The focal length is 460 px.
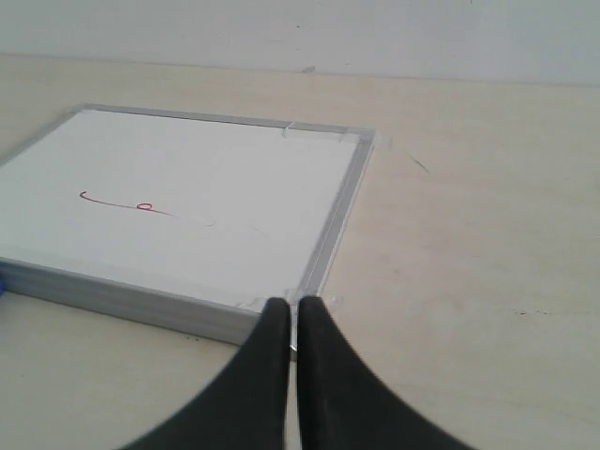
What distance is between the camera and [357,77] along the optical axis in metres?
0.671

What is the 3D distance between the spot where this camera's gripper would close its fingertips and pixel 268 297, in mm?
226

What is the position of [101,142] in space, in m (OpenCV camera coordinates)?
(-0.235, -0.076, 0.555)

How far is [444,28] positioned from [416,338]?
0.444 meters

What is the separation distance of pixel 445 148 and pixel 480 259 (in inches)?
6.71

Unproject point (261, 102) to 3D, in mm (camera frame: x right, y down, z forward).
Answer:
(-50, -140, 621)

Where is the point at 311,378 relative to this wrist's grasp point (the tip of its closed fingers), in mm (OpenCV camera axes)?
(3, -1, -38)

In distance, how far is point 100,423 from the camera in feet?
0.916

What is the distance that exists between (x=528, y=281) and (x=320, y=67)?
1.477 ft

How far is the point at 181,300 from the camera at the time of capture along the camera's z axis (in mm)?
321

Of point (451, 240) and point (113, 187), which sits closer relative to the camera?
point (451, 240)

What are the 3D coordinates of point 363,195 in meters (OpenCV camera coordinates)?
(0.062, -0.011, 0.440)

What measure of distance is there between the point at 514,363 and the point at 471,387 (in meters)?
0.034

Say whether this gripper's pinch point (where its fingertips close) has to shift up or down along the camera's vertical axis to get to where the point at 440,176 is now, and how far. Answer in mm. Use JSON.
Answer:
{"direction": "up", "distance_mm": 61}

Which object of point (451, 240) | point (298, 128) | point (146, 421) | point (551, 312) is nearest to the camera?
point (146, 421)

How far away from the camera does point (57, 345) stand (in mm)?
328

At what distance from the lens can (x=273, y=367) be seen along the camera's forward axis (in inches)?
3.23

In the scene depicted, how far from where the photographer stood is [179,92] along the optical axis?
66.9 centimetres

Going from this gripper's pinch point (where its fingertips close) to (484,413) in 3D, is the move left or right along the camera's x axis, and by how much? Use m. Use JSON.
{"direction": "right", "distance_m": 0.106}

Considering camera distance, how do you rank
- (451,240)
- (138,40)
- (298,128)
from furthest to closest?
(138,40)
(298,128)
(451,240)

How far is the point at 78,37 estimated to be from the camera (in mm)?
782

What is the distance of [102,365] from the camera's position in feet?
1.024

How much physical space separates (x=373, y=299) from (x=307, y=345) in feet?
0.837

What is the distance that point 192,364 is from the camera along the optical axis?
308mm

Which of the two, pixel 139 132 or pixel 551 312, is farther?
pixel 139 132

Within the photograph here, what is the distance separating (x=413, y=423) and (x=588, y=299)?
32.1 cm

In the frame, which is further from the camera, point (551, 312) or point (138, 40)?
point (138, 40)
